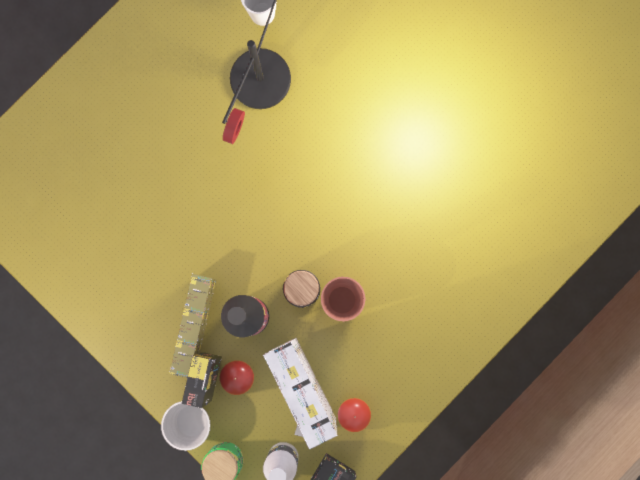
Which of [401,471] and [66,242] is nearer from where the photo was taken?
[66,242]

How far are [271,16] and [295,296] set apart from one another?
21.03 inches

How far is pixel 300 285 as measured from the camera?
1.837 meters

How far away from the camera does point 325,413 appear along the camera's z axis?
1.614 metres

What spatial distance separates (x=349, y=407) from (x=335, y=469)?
4.65 inches

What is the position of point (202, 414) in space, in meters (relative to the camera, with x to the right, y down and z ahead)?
(-0.229, 0.341, 1.909)

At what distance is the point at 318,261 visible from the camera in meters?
1.936

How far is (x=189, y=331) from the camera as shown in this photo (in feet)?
6.050

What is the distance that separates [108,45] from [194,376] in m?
0.702

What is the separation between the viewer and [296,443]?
1.908 meters

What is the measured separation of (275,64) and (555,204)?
623 mm

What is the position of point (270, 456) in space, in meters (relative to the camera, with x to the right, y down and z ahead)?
(-0.089, 0.391, 1.765)

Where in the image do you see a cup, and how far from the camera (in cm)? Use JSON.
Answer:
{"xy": [185, 426], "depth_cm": 190.8}

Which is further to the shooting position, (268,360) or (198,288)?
(198,288)

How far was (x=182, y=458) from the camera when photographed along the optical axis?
2.724m

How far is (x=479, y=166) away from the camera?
195.0cm

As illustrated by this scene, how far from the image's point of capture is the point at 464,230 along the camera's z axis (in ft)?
6.364

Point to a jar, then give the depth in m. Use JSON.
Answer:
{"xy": [222, 462], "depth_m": 1.794}

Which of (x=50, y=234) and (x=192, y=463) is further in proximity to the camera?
(x=192, y=463)
